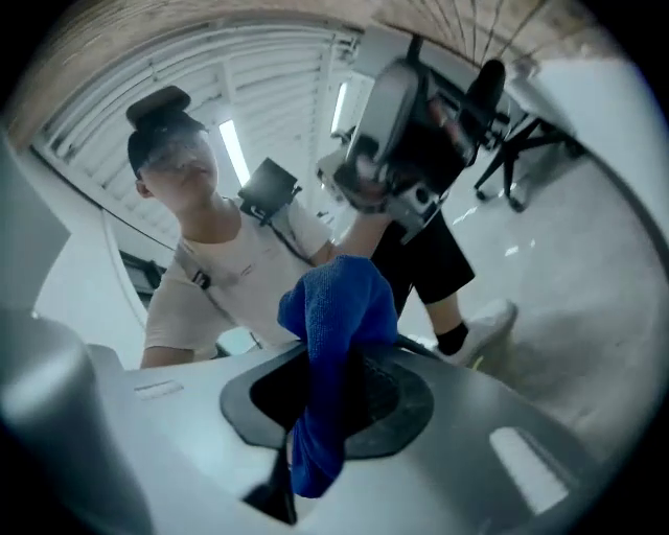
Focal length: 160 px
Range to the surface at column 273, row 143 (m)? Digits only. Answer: 2.488
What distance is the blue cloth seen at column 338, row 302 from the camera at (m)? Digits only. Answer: 0.089
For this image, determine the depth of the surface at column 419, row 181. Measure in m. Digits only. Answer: 0.131
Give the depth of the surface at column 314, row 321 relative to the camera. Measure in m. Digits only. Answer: 0.089
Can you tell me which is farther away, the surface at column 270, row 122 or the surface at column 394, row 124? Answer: surface at column 270, row 122
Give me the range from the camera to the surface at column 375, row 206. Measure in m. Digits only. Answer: 0.178
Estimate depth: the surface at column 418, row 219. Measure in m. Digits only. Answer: 0.160
